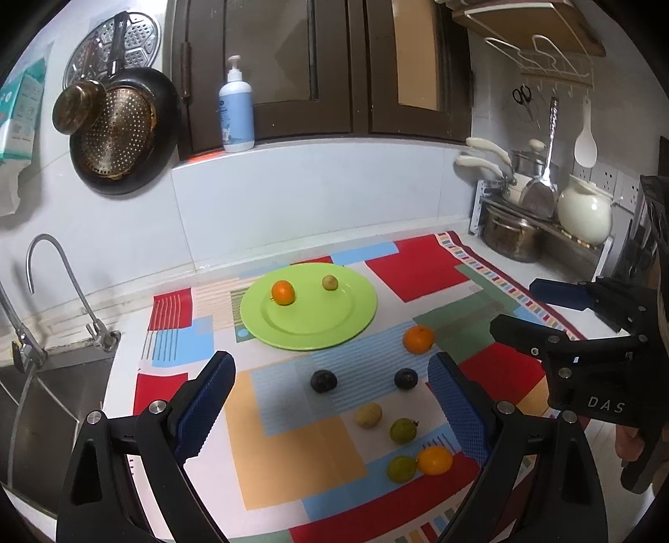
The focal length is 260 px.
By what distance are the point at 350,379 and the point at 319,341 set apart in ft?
0.227

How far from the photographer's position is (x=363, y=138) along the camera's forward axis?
482 mm

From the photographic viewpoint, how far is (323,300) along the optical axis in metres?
0.428

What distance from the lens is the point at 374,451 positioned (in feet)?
0.723

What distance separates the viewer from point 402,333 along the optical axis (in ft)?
1.185

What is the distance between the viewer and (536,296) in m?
0.156

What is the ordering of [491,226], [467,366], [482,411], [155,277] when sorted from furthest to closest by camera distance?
[491,226] > [155,277] > [467,366] > [482,411]

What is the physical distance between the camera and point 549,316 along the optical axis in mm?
359

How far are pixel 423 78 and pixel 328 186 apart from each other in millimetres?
410

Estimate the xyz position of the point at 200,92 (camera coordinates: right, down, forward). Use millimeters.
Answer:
(-246, -357, 335)

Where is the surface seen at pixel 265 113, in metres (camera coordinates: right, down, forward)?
(-0.129, -0.332, 0.409)

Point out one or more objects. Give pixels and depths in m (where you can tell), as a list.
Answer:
- patterned mat [292,450]: 0.223 m
- white kettle [584,215]
- green plate [309,321]: 0.386 m
- small yellow-green fruit [330,282]: 0.439 m
- soap bottle [236,112]: 0.341 m

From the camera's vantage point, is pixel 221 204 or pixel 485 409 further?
pixel 221 204

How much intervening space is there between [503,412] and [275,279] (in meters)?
0.434

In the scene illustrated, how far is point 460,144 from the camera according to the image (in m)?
0.600

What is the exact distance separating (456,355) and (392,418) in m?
0.136

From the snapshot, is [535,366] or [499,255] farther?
[499,255]

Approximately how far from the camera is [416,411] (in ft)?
0.839
